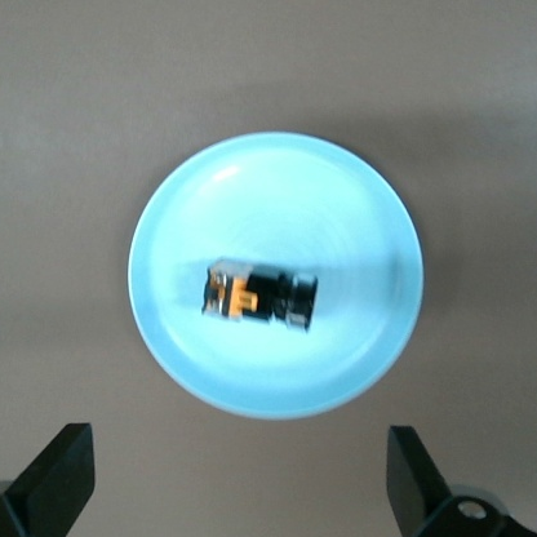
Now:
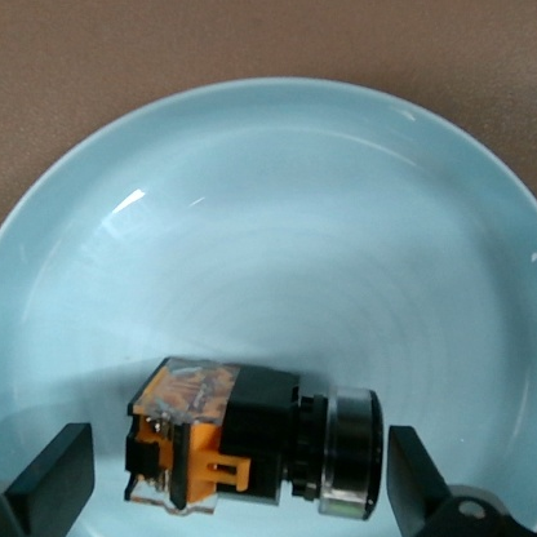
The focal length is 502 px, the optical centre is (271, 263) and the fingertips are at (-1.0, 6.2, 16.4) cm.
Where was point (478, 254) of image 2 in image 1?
[376, 221]
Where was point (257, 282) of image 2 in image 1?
[268, 223]
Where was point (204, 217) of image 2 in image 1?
[246, 191]
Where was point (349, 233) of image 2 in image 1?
[314, 205]
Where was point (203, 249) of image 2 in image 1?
[244, 206]
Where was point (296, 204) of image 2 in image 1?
[290, 189]
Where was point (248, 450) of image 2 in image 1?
[256, 290]
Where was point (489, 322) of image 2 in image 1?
[380, 253]
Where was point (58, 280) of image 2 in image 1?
[176, 216]
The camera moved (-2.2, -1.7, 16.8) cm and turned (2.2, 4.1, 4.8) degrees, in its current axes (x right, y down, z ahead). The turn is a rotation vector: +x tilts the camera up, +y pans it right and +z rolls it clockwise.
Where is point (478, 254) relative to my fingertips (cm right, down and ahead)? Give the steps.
In image 1: (376, 221)
Lens distortion: small
Corrected for the turn = (376, 221) rotated by (-2.2, -4.1, -4.8) degrees = (336, 234)
Shift in x = 336 − 478 = -142 px
Pixels from centre = 336 − 271 = 65 px
Depth = (focal length × move right − pixels from centre × move ahead) ÷ shift = (502 × (-2.2) − 65 × 16.8) ÷ (-142) = (-1104.4 − 1092) ÷ (-142) = -2196.4 ÷ (-142) = 15.5 cm
Right of the camera = (x − centre x) × depth ÷ focal length = (478 − 271) × 15.5 ÷ 502 = 6.4 cm
Down from the camera = (y − centre y) × depth ÷ focal length = (254 − 263) × 15.5 ÷ 502 = -0.3 cm
Offset = (right, down, depth) − fingertips = (6.4, -0.3, 15.5) − (-1.0, 6.2, 16.4) = (7.4, -6.5, -0.9) cm
Between the fingers? no
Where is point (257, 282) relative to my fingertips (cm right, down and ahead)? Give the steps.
In image 1: (268, 223)
Lens distortion: small
Corrected for the turn = (268, 223) rotated by (-2.2, -4.1, -4.8) degrees = (230, 244)
Shift in y = 244 − 282 = -38 px
Pixels from centre = 244 − 263 = -19 px
Depth = (focal length × move down − pixels from centre × move ahead) ÷ shift = (502 × (-1.7) − (-19) × 16.8) ÷ (-38) = (-853.4 − (-319.2)) ÷ (-38) = -534.2 ÷ (-38) = 14.1 cm
Right of the camera = (x − centre x) × depth ÷ focal length = (257 − 271) × 14.1 ÷ 502 = -0.4 cm
Down from the camera = (y − centre y) × depth ÷ focal length = (282 − 263) × 14.1 ÷ 502 = 0.5 cm
Offset = (right, down, depth) − fingertips = (-0.4, 0.5, 14.1) − (-1.0, 6.2, 16.4) = (0.6, -5.7, -2.3) cm
Between the fingers? no
